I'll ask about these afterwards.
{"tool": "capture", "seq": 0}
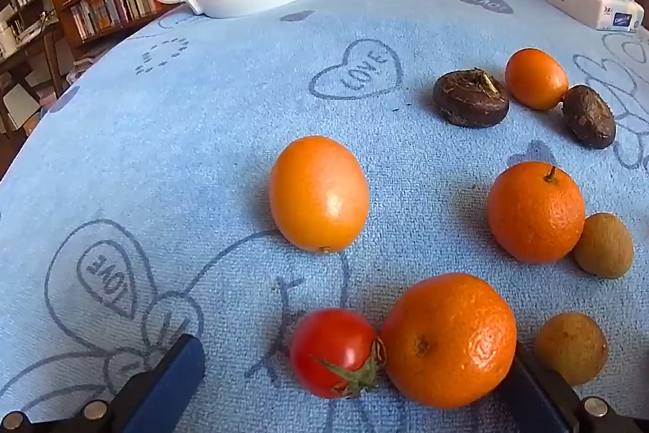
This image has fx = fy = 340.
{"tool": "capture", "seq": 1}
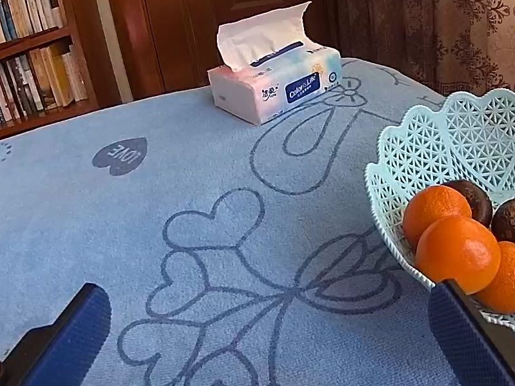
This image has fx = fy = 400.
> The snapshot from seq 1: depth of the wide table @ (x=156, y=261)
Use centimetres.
25.2 cm or so.
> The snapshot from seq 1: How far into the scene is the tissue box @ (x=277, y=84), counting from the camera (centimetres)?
The camera is 39.7 cm from the tissue box @ (x=277, y=84).
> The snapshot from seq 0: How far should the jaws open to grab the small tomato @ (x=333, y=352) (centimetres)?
Something like 2.7 cm.
